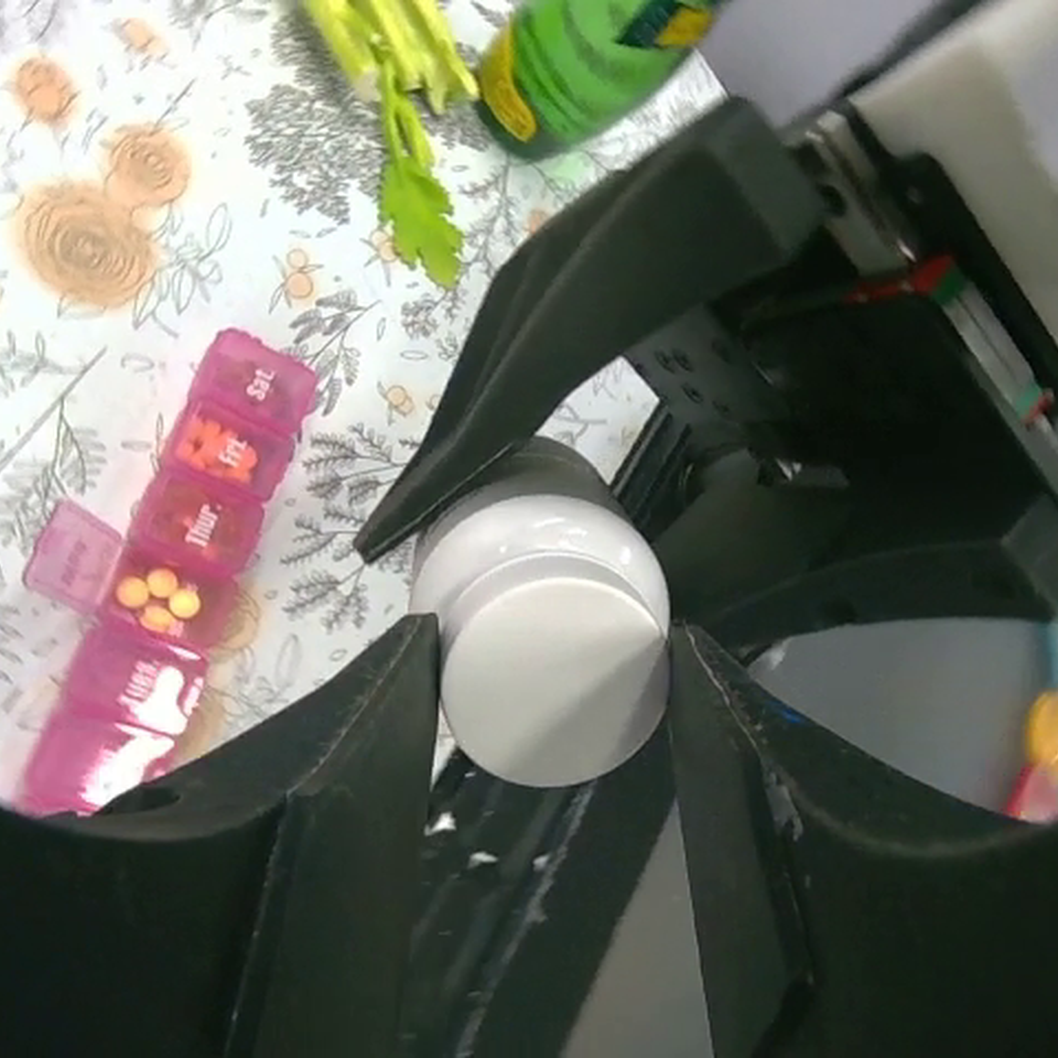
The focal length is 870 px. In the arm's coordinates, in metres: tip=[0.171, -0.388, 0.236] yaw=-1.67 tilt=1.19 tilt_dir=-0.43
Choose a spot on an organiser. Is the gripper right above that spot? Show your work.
Organiser: at (155, 585)
Spot straight below the gripper: (554, 641)
Gap right in the picture ≈ -0.016 m
Gap up in the picture ≈ 0.030 m
Picture right, in the arm's axes = (cos(yaw), sin(yaw)) = (cos(-1.67), sin(-1.67)) = (-0.099, -0.995)
Picture up, in the arm's axes = (-sin(yaw), cos(yaw)) = (0.995, -0.099)
Move = gap right * picture right + gap up * picture up = -0.016 * (-0.099, -0.995) + 0.030 * (0.995, -0.099) = (0.031, 0.013) m
Target = tip + move = (0.171, -0.388) + (0.031, 0.013) = (0.202, -0.375) m
Distance to move = sqrt(0.031^2 + 0.013^2) = 0.034 m
Lined up (within 0.02 m)? 0.034 >= 0.02, so no
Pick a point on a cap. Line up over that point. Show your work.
Cap: at (552, 644)
Spot straight below the gripper: (554, 641)
Gap right in the picture ≈ -0.006 m
Gap up in the picture ≈ -0.002 m
Picture right, in the arm's axes = (cos(yaw), sin(yaw)) = (cos(-1.67), sin(-1.67)) = (-0.099, -0.995)
Picture up, in the arm's axes = (-sin(yaw), cos(yaw)) = (0.995, -0.099)
Move = gap right * picture right + gap up * picture up = -0.006 * (-0.099, -0.995) + (-0.002) * (0.995, -0.099) = (-0.001, 0.006) m
Target = tip + move = (0.171, -0.388) + (-0.001, 0.006) = (0.170, -0.382) m
Distance to move = sqrt((-0.001)^2 + 0.006^2) = 0.006 m
Lined up already (within 0.02 m)? 0.006 < 0.02, so yes
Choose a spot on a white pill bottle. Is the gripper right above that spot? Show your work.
White pill bottle: at (543, 585)
Spot straight below the gripper: (554, 641)
Gap right in the picture ≈ -0.010 m
Gap up in the picture ≈ 0.008 m
Picture right, in the arm's axes = (cos(yaw), sin(yaw)) = (cos(-1.67), sin(-1.67)) = (-0.099, -0.995)
Picture up, in the arm's axes = (-sin(yaw), cos(yaw)) = (0.995, -0.099)
Move = gap right * picture right + gap up * picture up = -0.010 * (-0.099, -0.995) + 0.008 * (0.995, -0.099) = (0.009, 0.009) m
Target = tip + move = (0.171, -0.388) + (0.009, 0.009) = (0.180, -0.379) m
Distance to move = sqrt(0.009^2 + 0.009^2) = 0.013 m
Lined up (within 0.02 m)? 0.013 < 0.02, so yes
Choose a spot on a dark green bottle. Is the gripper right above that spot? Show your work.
Dark green bottle: at (571, 65)
Spot straight below the gripper: (554, 641)
Gap right in the picture ≈ 0.113 m
Gap up in the picture ≈ 0.259 m
Picture right, in the arm's axes = (cos(yaw), sin(yaw)) = (cos(-1.67), sin(-1.67)) = (-0.099, -0.995)
Picture up, in the arm's axes = (-sin(yaw), cos(yaw)) = (0.995, -0.099)
Move = gap right * picture right + gap up * picture up = 0.113 * (-0.099, -0.995) + 0.259 * (0.995, -0.099) = (0.247, -0.138) m
Target = tip + move = (0.171, -0.388) + (0.247, -0.138) = (0.418, -0.526) m
Distance to move = sqrt(0.247^2 + (-0.138)^2) = 0.283 m
Lined up (within 0.02 m)? 0.283 >= 0.02, so no
